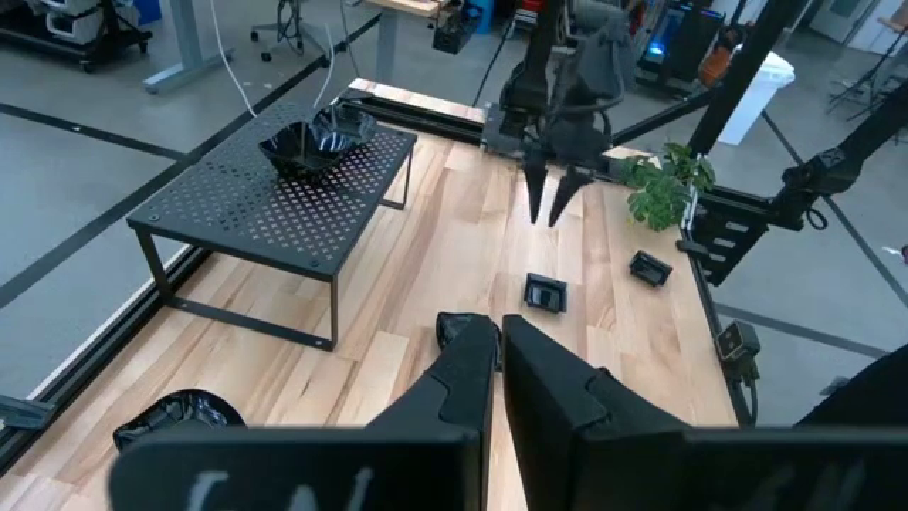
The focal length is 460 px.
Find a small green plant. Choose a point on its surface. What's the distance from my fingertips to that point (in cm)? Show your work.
Where the fingertips would meet: at (500, 339), depth ≈ 11.0 cm
Small green plant: at (660, 199), depth ≈ 79.9 cm
Ahead = object depth − fingertip depth = 79.9 − 11.0 = 68.9 cm
Right of the fingertips ≈ 34.4 cm
Down from the fingertips ≈ -12.4 cm
Straight-line distance = √(ahead² + right² + down²) = √(68.9² + 34.4² + (-12.4)²) = 78.0 cm
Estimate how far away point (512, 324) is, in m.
0.099
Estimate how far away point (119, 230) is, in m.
1.715
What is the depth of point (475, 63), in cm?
357.9
